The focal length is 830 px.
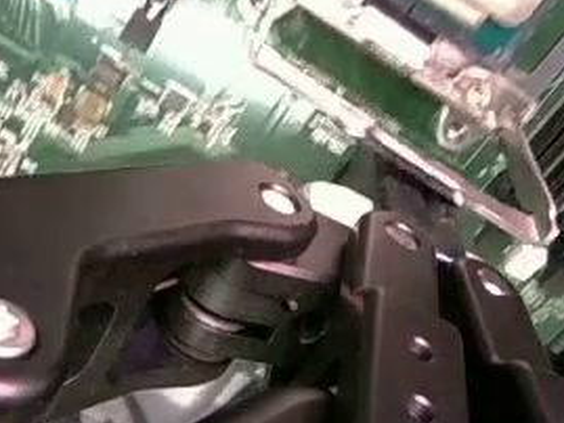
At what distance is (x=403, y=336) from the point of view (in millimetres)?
97

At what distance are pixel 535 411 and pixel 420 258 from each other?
34 millimetres

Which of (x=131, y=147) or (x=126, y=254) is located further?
(x=131, y=147)

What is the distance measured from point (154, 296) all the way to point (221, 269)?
0.033ft

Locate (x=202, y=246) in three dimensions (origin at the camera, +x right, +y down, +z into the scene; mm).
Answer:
(-10, 4, 106)

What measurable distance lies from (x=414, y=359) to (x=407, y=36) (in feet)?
0.360

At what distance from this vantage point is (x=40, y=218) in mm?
91

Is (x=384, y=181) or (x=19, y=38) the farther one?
(x=19, y=38)

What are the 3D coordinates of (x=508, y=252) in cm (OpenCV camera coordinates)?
(5.5, 1.0, 20.0)

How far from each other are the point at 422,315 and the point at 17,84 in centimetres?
13.7

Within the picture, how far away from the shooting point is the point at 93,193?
0.100 meters

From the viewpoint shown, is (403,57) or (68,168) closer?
(403,57)

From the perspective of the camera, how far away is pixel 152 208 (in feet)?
0.337

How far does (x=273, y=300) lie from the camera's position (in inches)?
4.76

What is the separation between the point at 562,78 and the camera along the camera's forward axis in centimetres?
19.2

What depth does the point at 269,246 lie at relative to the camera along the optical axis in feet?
0.382

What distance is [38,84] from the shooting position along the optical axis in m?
0.206
